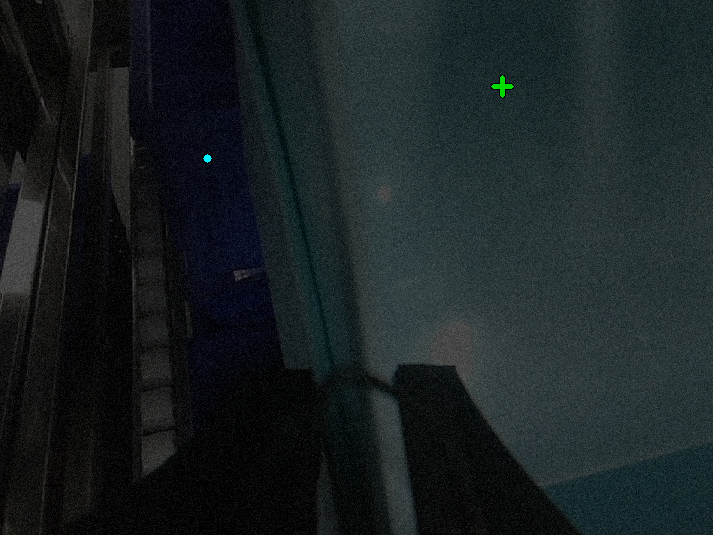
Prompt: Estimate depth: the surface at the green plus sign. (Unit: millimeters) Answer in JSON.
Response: {"answer_mm": 221}

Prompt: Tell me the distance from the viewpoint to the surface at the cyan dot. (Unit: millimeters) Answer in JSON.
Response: {"answer_mm": 429}

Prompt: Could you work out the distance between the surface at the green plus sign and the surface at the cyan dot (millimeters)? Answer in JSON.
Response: {"answer_mm": 268}

